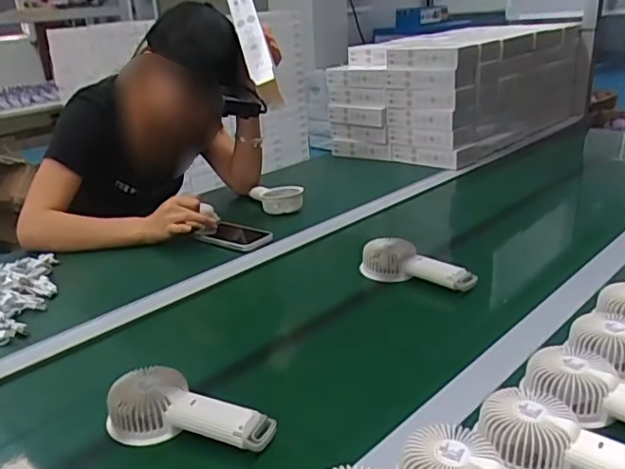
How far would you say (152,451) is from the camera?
0.539 metres

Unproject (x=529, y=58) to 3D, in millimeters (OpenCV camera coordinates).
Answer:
(621, -505, 1647)

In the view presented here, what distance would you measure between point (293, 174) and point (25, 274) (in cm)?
86.6

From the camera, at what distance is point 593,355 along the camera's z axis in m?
0.589

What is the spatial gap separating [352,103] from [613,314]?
1.076 meters

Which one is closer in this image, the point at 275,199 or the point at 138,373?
the point at 138,373

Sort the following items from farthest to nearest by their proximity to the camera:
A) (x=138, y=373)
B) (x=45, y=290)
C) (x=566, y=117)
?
(x=566, y=117) > (x=45, y=290) > (x=138, y=373)

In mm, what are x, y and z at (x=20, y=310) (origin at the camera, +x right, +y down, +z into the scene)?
(-422, 110, 799)

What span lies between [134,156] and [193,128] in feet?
0.482

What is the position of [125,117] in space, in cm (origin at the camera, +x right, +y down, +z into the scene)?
(-38.0, -23.8, 113.4)

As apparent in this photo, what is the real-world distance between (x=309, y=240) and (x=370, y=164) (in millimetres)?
596

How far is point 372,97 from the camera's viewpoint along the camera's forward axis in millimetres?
1563

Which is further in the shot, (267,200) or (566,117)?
(566,117)

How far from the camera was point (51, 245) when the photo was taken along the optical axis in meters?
1.019

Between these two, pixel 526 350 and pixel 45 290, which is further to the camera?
pixel 45 290

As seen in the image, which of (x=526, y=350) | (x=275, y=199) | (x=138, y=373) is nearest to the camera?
(x=138, y=373)

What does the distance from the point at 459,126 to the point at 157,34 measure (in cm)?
77.7

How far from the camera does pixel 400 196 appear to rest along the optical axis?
4.097 ft

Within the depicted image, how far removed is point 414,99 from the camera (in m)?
1.424

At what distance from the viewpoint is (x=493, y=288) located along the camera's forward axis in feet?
5.581

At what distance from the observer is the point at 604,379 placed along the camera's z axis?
1.789ft

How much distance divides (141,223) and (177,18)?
1.208ft

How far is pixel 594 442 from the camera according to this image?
1.557ft
